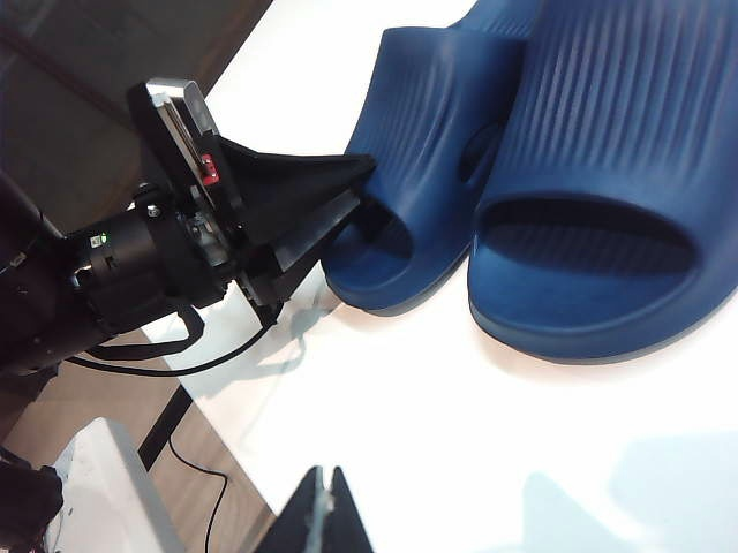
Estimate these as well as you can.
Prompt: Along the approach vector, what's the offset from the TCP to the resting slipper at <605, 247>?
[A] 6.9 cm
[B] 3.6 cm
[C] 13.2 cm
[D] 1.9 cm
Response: [C] 13.2 cm

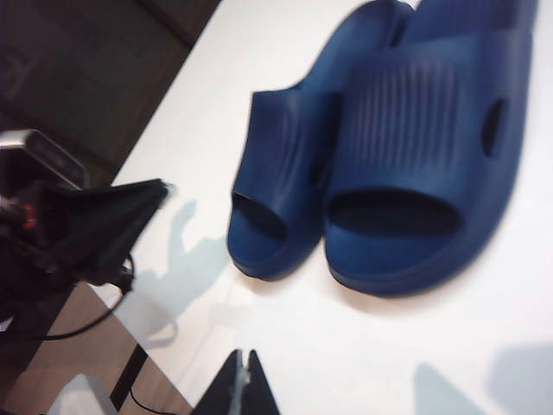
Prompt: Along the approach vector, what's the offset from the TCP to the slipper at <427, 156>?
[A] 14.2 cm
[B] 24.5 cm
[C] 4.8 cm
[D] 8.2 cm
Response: [A] 14.2 cm

